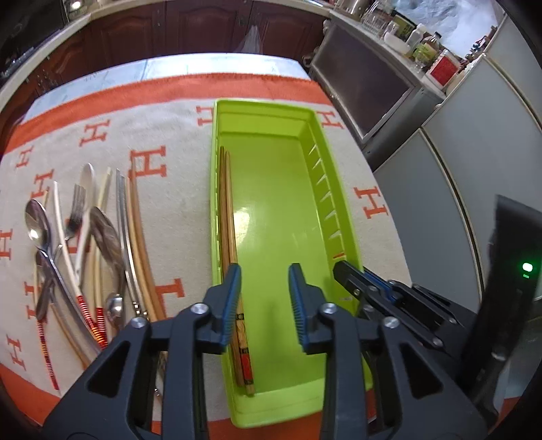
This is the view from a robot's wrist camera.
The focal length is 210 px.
- Say which is nearer to the lens: the surface at (301,185) or the surface at (108,216).
1: the surface at (108,216)
2: the surface at (301,185)
- 1: the surface at (108,216)
- The surface at (305,227) is how far from the surface at (108,216)?
1: 20.4 centimeters
2: 29.9 centimeters
- 1: 20.4 centimeters
- In terms of distance from the camera, by what margin does the surface at (305,227) exceed the surface at (156,301)?
1: 12.0 centimeters
2: 6.2 centimeters
3: 23.4 centimeters
- 2: 6.2 centimeters
